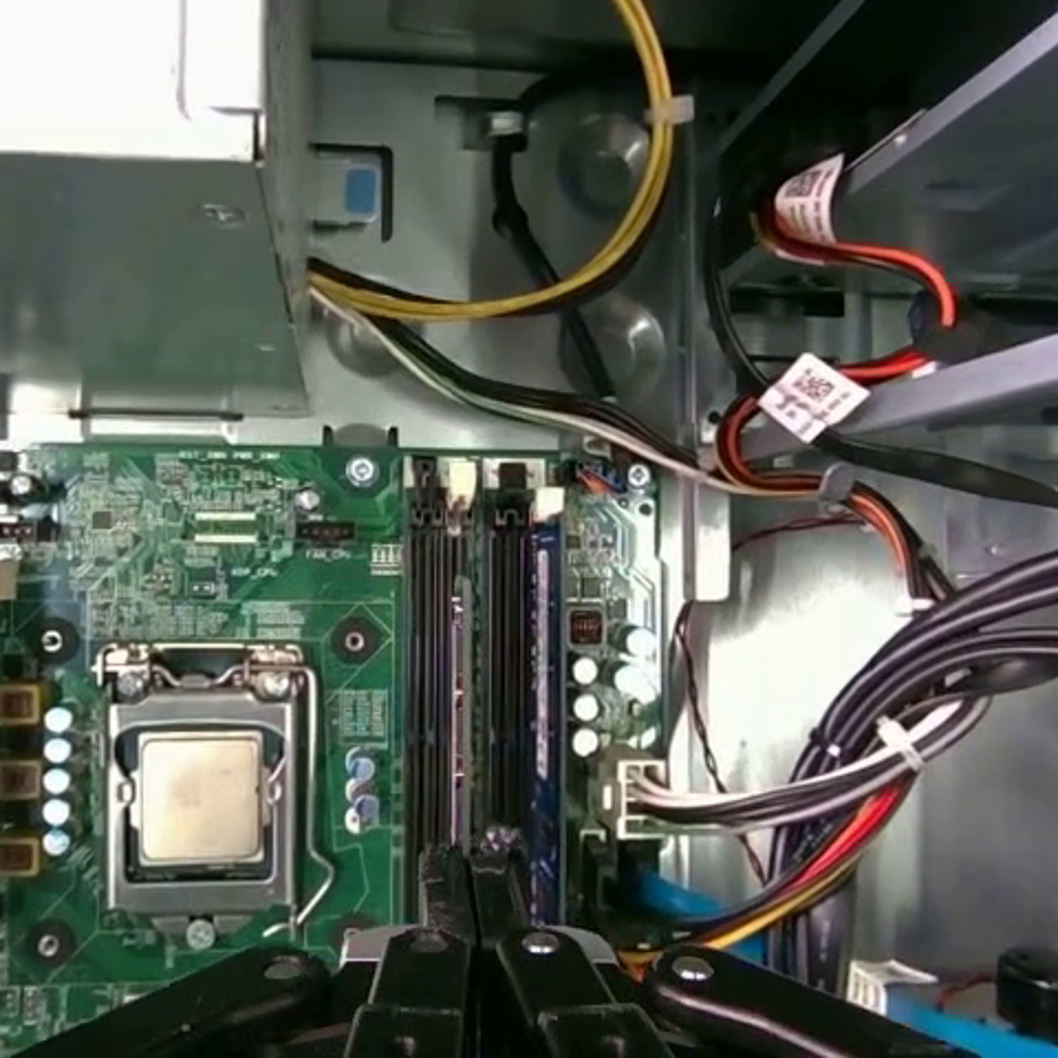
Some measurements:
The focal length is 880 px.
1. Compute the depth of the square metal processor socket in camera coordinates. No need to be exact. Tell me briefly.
Close to 212 mm.
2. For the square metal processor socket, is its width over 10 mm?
yes
